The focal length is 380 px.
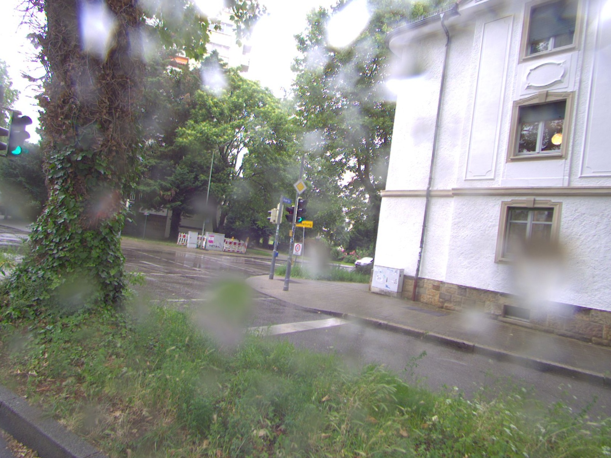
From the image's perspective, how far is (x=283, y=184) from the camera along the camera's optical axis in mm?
38395

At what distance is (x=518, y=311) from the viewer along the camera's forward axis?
11161 millimetres

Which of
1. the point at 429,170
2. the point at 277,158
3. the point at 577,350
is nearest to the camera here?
the point at 577,350

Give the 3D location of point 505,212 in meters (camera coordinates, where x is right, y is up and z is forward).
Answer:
(6.04, 0.49, 11.67)

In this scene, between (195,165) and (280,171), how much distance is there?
362 inches

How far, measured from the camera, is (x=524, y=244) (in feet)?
38.5

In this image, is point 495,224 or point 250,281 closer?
point 495,224

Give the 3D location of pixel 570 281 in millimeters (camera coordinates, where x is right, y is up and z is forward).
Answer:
(7073, -1345, 10338)

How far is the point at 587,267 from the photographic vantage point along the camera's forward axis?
1012 cm

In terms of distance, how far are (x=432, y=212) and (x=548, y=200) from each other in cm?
360

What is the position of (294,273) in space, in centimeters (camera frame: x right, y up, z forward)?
(-55, -213, 1857)

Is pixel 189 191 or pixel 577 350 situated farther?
pixel 189 191

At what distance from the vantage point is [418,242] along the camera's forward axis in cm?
1385

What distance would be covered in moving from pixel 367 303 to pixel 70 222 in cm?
4359

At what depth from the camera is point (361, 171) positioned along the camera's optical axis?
2516 centimetres

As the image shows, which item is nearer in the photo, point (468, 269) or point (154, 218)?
point (468, 269)

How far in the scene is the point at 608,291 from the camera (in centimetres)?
977

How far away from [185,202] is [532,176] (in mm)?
28758

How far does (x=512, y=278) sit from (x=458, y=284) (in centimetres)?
159

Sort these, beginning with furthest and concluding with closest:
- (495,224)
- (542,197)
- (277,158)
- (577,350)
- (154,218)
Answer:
(154,218)
(277,158)
(495,224)
(542,197)
(577,350)

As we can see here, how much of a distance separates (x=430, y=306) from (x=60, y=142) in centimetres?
3137

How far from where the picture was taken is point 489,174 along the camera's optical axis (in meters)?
12.1

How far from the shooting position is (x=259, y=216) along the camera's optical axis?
45.1 meters
